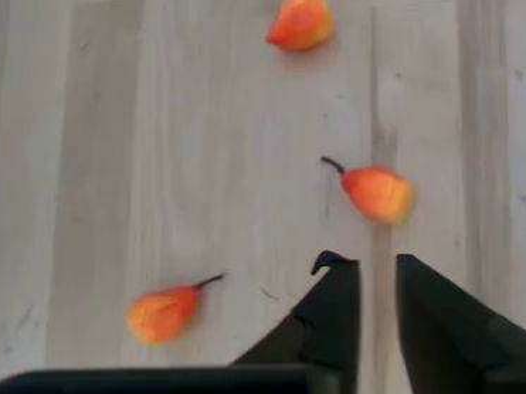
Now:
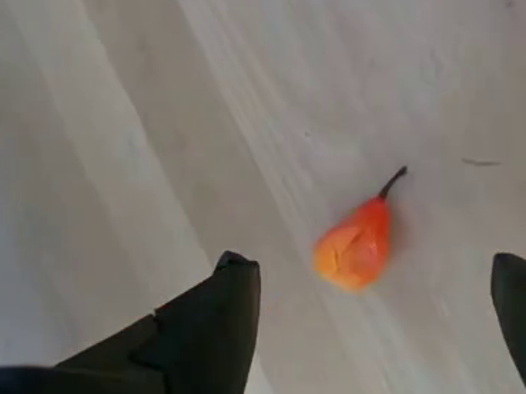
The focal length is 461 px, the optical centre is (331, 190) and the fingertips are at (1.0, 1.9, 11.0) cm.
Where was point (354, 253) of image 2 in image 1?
[160, 316]
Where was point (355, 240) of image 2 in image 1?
[166, 307]
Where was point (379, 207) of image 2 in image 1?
[191, 294]
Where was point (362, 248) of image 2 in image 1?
[168, 315]
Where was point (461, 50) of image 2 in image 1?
[291, 220]
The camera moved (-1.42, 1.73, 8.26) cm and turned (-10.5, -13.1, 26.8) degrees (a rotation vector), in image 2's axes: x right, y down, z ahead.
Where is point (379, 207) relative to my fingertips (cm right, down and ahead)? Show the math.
Same point in image 1: (191, 294)
Lens distortion: small
With the camera's turn undone = (191, 294) rotated by (10.5, 13.1, -26.8) degrees = (338, 233)
Shift in x = 338 - 379 = -41 px
Pixels from centre = 338 - 331 = 7 px
Depth = (focal length * move right - pixels from centre * move ahead) / shift = (461 * (-1.42) - 7 * 8.26) / (-41) = (-654.62 - 57.82) / (-41) = -712.44 / (-41) = 17.4 cm
Right of the camera = (x - centre x) * depth / focal length = (379 - 331) * 17.4 / 461 = 1.8 cm
Down from the camera = (y - centre y) * depth / focal length = (207 - 190) * 17.4 / 461 = 0.6 cm
Offset = (right, down, depth) - fingertips = (1.8, 0.6, 17.4) - (1.0, 1.9, 11.0) = (0.8, -1.3, 6.4) cm
Between the fingers? no
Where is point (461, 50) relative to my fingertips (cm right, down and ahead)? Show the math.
Same point in image 1: (291, 220)
Lens distortion: small
With the camera's turn undone = (291, 220) rotated by (10.5, 13.1, -26.8) degrees = (392, 128)
Shift in y = 128 - 50 = 78 px
Pixels from centre = 128 - 190 = -62 px
Depth = (focal length * move down - pixels from centre * move ahead) / shift = (461 * 1.73 - (-62) * 8.26) / 78 = (797.53 - (-512.12)) / 78 = 1309.65 / 78 = 16.8 cm
Right of the camera = (x - centre x) * depth / focal length = (461 - 331) * 16.8 / 461 = 4.7 cm
Down from the camera = (y - centre y) * depth / focal length = (50 - 190) * 16.8 / 461 = -5.1 cm
Offset = (right, down, depth) - fingertips = (4.7, -5.1, 16.8) - (1.0, 1.9, 11.0) = (3.7, -7.0, 5.8) cm
Between the fingers? no
